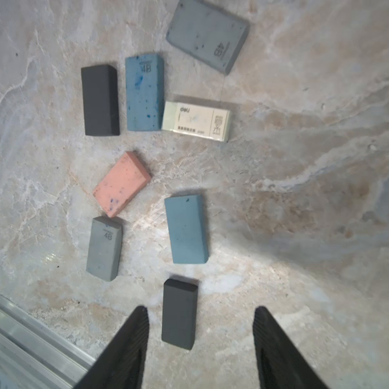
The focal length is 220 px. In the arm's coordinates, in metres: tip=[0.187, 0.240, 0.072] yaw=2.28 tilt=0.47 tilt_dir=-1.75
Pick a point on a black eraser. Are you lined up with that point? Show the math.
Black eraser: pixel (179, 313)
Spot straight below the gripper: (230, 262)
Offset right in the image ~ -0.035 m
Offset up in the image ~ -0.037 m
Image right, in the arm's axes = (cos(yaw), sin(yaw)) = (cos(2.28), sin(2.28)) = (-0.651, 0.759)
Image up, in the arm's axes = (-sin(yaw), cos(yaw)) = (-0.759, -0.651)
Move = offset right * image right + offset up * image up = -0.035 * (-0.651, 0.759) + (-0.037) * (-0.759, -0.651) = (0.051, -0.002) m
Goal = tip + move = (0.187, 0.240) + (0.051, -0.002) = (0.238, 0.238) m
Length of the move = sqrt(0.051**2 + (-0.002)**2) = 0.051 m
Lined up (within 0.02 m)? 0.051 >= 0.02, so no
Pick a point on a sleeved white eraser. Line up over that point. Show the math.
Sleeved white eraser: pixel (196, 120)
Spot straight below the gripper: (230, 262)
Offset right in the image ~ -0.019 m
Offset up in the image ~ 0.088 m
Image right, in the arm's axes = (cos(yaw), sin(yaw)) = (cos(2.28), sin(2.28)) = (-0.651, 0.759)
Image up, in the arm's axes = (-sin(yaw), cos(yaw)) = (-0.759, -0.651)
Move = offset right * image right + offset up * image up = -0.019 * (-0.651, 0.759) + 0.088 * (-0.759, -0.651) = (-0.054, -0.072) m
Goal = tip + move = (0.187, 0.240) + (-0.054, -0.072) = (0.133, 0.168) m
Length of the move = sqrt((-0.054)**2 + (-0.072)**2) = 0.090 m
Already lined up (within 0.02 m)? 0.090 >= 0.02, so no
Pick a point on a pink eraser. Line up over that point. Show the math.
Pink eraser: pixel (123, 183)
Spot straight below the gripper: (230, 262)
Offset right in the image ~ -0.078 m
Offset up in the image ~ 0.051 m
Image right, in the arm's axes = (cos(yaw), sin(yaw)) = (cos(2.28), sin(2.28)) = (-0.651, 0.759)
Image up, in the arm's axes = (-sin(yaw), cos(yaw)) = (-0.759, -0.651)
Move = offset right * image right + offset up * image up = -0.078 * (-0.651, 0.759) + 0.051 * (-0.759, -0.651) = (0.012, -0.092) m
Goal = tip + move = (0.187, 0.240) + (0.012, -0.092) = (0.199, 0.148) m
Length of the move = sqrt(0.012**2 + (-0.092)**2) = 0.093 m
Already lined up (within 0.02 m)? 0.093 >= 0.02, so no
